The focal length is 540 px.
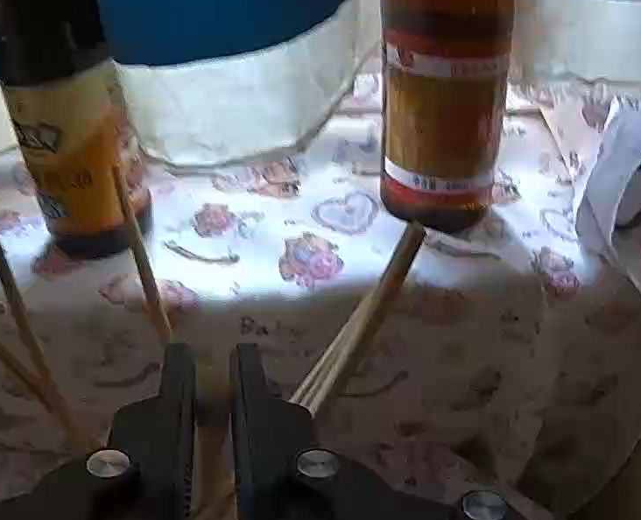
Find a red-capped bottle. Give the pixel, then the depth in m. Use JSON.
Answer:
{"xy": [443, 12], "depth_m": 0.209}

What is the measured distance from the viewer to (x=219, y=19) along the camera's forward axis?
0.158 m

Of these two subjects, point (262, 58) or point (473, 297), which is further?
point (473, 297)

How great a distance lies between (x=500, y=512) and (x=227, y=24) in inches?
6.07

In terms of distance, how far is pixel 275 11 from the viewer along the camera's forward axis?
0.163 meters

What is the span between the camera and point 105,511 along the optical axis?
0.226ft

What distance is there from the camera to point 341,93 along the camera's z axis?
8.39 inches

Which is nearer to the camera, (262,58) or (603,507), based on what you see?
(262,58)

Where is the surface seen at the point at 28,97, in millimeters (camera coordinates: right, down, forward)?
(-123, -70, 198)

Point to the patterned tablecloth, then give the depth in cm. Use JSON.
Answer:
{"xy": [474, 346], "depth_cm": 27.8}

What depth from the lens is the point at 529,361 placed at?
11.04 inches

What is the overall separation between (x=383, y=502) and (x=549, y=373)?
240mm

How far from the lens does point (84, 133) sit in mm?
215

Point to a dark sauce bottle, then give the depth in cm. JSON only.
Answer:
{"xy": [47, 21], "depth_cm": 18.2}

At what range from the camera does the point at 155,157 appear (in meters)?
0.200

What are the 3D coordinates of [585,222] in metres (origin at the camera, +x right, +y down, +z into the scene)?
(0.142, -0.017, 0.260)

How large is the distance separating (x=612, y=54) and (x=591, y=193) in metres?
0.076

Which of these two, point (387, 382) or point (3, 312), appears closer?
point (3, 312)

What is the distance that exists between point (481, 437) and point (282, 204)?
0.202 meters

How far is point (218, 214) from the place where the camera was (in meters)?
0.283
